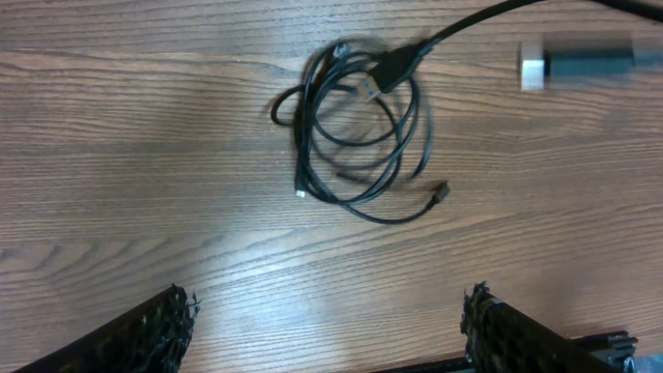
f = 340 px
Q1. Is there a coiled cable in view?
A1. Yes, a dark cable lies in loose loops.

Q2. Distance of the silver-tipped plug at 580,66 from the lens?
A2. 13.8 in

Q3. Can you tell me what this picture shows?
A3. A tangle of black cables with metal-tipped connectors lies on a wood-grain surface, with two dark gripper fingers at the bottom and a blurry dark object with a pale tip at the upper right.

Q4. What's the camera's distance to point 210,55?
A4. 11.0 in

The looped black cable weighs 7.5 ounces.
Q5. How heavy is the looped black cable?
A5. The looped black cable weighs 7.5 ounces.

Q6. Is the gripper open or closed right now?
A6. Wide open

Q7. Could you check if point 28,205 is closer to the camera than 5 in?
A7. no

